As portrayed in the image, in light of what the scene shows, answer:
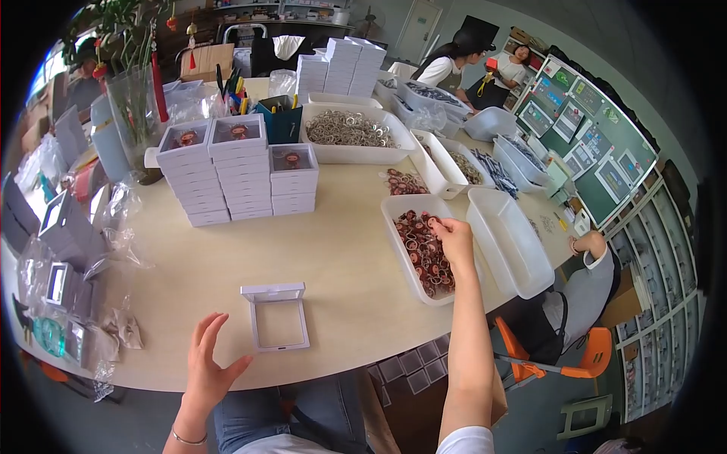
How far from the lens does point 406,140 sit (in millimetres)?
651

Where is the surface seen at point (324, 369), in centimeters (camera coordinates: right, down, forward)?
(-5.0, 21.6, 33.1)

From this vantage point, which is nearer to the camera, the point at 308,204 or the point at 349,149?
the point at 308,204

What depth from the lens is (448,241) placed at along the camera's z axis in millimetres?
382

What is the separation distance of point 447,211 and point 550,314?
615mm

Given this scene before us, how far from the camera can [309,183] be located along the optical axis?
425mm

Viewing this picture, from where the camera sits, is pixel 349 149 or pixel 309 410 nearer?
pixel 309 410

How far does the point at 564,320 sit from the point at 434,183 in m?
0.711

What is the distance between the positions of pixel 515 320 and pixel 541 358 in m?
0.212

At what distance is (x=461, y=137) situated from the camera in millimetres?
1013

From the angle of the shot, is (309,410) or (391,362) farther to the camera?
(391,362)

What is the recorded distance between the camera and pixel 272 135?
1.626ft

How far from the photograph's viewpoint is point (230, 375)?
0.236 meters

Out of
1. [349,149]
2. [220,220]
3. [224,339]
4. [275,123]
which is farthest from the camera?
[349,149]

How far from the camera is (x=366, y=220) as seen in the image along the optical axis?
51.5 centimetres

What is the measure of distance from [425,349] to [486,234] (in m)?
0.622

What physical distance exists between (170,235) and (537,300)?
3.838 feet

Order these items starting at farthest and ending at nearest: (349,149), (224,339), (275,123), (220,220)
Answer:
(349,149) > (275,123) > (220,220) > (224,339)

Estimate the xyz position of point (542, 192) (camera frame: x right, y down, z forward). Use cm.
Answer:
(101.4, -23.4, 94.7)

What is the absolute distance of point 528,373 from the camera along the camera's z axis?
0.623 m

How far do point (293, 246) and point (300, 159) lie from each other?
17.0cm

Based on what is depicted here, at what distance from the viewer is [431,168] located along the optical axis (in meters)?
0.597

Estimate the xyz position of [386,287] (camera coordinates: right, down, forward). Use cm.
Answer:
(6.1, 10.0, 44.7)
